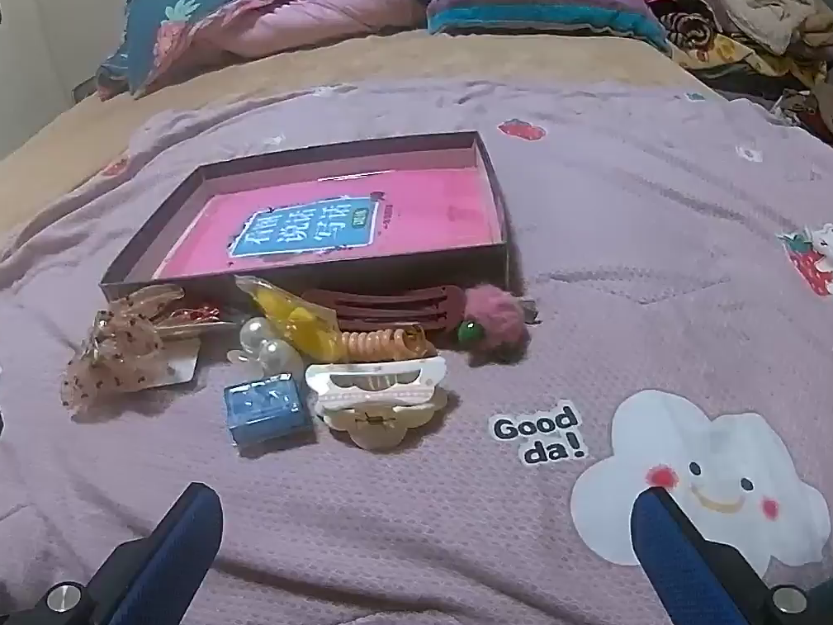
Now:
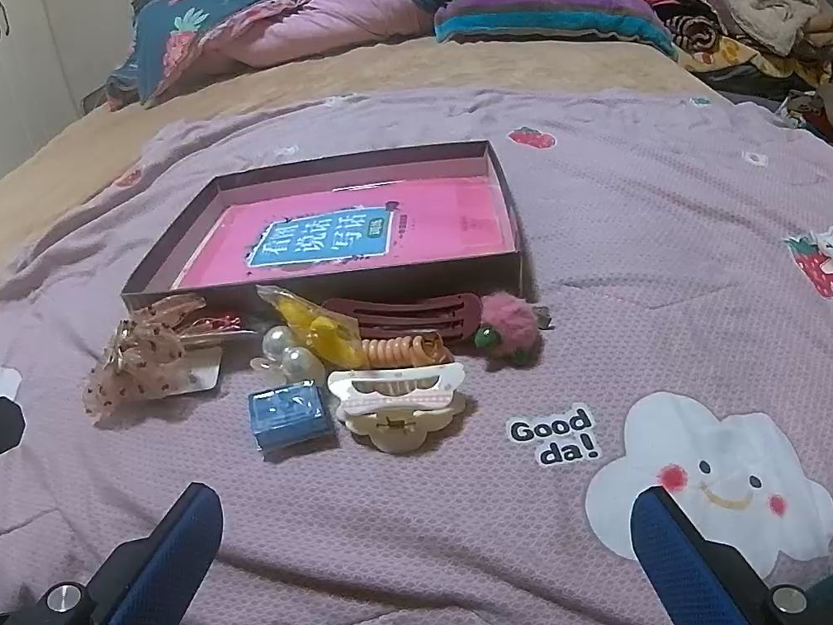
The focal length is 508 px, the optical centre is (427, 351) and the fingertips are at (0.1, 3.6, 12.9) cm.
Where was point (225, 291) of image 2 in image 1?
[206, 282]
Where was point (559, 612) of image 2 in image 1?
[541, 617]
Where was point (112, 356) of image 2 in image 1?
[89, 347]
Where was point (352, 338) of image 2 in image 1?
[331, 330]
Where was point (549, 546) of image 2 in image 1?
[532, 549]
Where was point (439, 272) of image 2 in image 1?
[423, 264]
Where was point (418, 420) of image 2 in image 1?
[397, 416]
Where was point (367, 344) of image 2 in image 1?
[347, 337]
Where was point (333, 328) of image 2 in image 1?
[311, 319]
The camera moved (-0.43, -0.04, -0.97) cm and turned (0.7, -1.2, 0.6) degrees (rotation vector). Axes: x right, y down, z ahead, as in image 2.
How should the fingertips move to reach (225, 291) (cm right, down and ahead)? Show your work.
Same point in image 1: (206, 282)
Lens distortion: too large to triangulate
Depth ≈ 33.6 cm
Right of the camera ≈ -14.2 cm
Down from the camera ≈ -4.2 cm
Offset = (right, down, depth) − fingertips = (-14.2, -4.2, 33.6) − (0.1, 3.6, 12.9) = (-14.3, -7.8, 20.7) cm
Is that point where the fingertips would close? no
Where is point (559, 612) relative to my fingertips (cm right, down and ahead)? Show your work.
Same point in image 1: (541, 617)
Lens distortion: too large to triangulate
Depth ≈ 20.7 cm
Right of the camera ≈ 6.1 cm
Down from the camera ≈ 12.1 cm
Offset = (right, down, depth) − fingertips = (6.1, 12.1, 20.7) − (0.1, 3.6, 12.9) = (6.0, 8.5, 7.8) cm
Is that point where the fingertips would close? no
